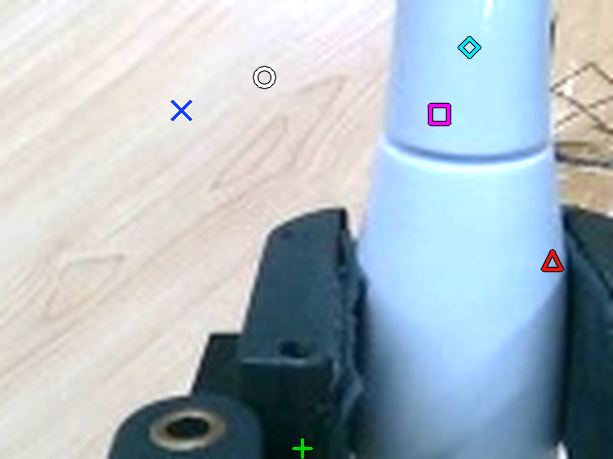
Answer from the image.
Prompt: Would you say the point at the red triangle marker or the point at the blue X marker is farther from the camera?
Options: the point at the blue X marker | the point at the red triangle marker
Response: the point at the blue X marker

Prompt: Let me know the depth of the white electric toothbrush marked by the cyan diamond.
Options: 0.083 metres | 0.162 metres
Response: 0.083 metres

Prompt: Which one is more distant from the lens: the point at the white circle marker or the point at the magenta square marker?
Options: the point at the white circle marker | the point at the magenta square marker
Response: the point at the white circle marker

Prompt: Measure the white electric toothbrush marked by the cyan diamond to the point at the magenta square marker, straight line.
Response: 0.007 metres.

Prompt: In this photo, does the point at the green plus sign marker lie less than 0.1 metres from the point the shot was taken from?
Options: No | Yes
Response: Yes

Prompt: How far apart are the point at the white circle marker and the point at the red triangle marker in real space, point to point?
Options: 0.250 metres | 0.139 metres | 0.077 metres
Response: 0.250 metres

